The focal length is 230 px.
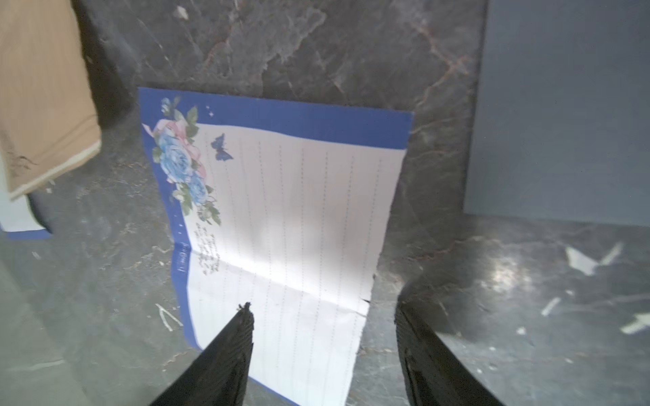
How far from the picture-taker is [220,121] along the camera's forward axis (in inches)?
3.80

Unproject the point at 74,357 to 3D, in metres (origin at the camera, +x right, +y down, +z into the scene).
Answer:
(-0.325, 0.201, 0.296)

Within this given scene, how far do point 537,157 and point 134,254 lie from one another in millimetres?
219

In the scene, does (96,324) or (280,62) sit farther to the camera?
(96,324)

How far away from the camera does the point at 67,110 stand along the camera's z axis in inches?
4.27

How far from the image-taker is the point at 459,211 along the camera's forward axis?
74mm

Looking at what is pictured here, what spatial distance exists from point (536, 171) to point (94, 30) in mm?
185

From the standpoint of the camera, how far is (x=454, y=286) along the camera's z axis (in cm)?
8.3

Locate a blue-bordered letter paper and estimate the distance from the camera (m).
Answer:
(281,228), 0.103 m

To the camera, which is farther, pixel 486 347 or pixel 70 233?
pixel 70 233

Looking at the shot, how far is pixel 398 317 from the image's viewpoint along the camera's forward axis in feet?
0.307

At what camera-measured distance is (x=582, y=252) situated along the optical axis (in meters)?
0.066

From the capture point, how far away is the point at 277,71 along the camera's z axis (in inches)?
3.20

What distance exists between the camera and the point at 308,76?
78mm

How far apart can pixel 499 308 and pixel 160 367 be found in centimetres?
26.4

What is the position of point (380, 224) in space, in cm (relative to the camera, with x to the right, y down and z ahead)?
(2.1, 1.1, 8.6)

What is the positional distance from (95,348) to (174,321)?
18.2 centimetres

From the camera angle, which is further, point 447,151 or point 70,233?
point 70,233
